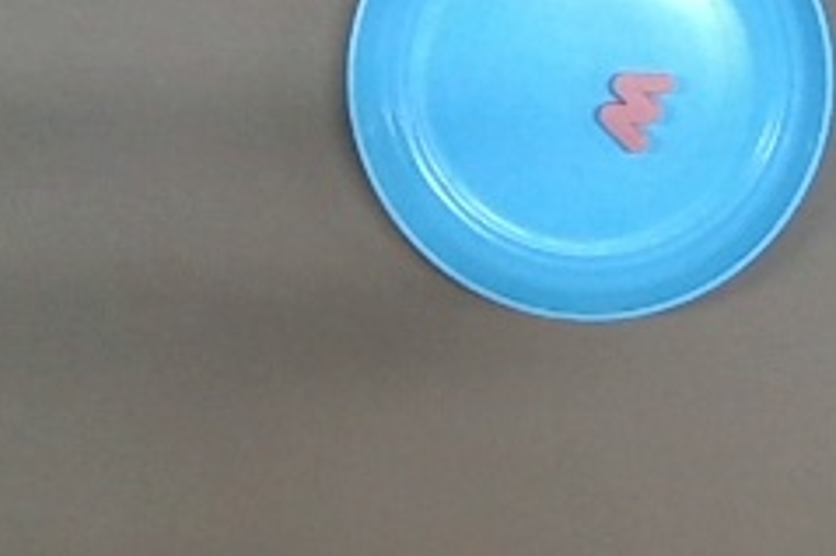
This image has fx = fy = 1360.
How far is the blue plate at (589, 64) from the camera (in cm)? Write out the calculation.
True span ~ 19.6 cm
Opposite edges: (351, 80), (830, 80)
Span in pixels = 830 - 351 = 479 px
Depth = focal length * true span / span in pixels = 1360 * 19.6 / 479 = 55.6 cm
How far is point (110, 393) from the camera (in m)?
0.595
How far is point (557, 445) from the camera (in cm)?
59.4
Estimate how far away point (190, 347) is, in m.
0.591
